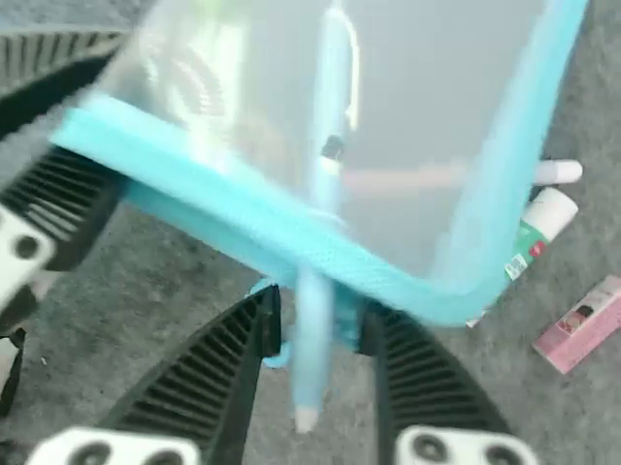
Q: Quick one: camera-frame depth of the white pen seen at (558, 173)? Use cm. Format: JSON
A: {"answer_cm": 22.9}
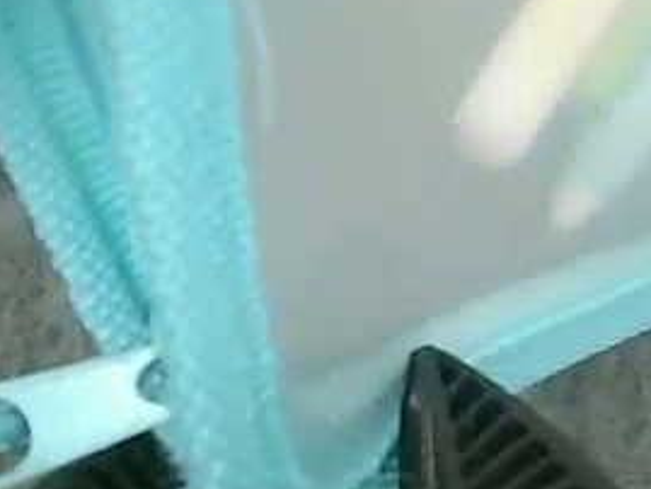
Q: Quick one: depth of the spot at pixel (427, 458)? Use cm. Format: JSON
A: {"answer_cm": 11.4}
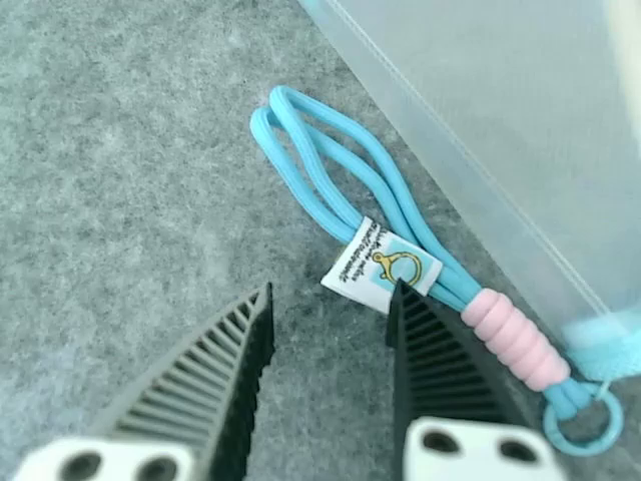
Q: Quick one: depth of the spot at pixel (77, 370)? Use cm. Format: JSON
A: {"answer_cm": 15.0}
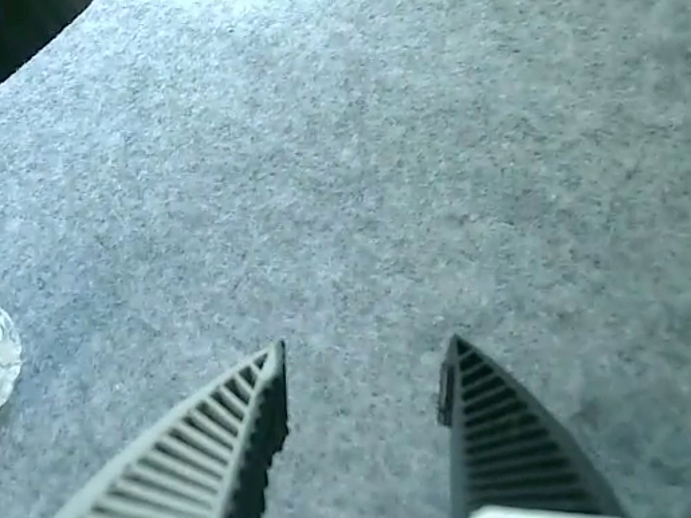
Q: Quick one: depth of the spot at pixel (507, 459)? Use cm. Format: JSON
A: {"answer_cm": 9.5}
